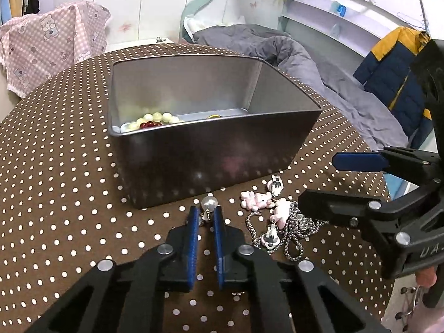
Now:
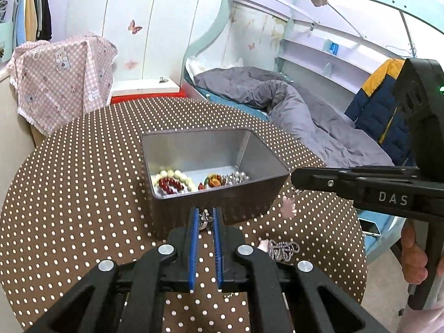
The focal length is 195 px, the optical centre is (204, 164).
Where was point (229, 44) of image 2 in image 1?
[230, 2]
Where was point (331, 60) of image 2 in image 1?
[338, 21]
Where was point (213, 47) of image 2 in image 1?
[213, 5]
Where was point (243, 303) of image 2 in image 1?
hidden
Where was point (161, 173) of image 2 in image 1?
[144, 117]
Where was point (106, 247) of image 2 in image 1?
[68, 221]
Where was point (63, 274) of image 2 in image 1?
[20, 260]
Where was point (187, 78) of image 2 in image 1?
[186, 36]
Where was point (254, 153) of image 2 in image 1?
[269, 88]
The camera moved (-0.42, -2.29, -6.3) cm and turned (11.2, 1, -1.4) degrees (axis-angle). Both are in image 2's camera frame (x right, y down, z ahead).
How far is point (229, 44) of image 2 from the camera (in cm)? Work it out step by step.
In image 1: (230, 2)
Lens distortion: too large to triangulate
Estimated depth ≈ 166.5 cm
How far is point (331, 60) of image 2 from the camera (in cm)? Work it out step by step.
In image 1: (338, 21)
Lens distortion: too large to triangulate
Estimated depth ≈ 136.4 cm
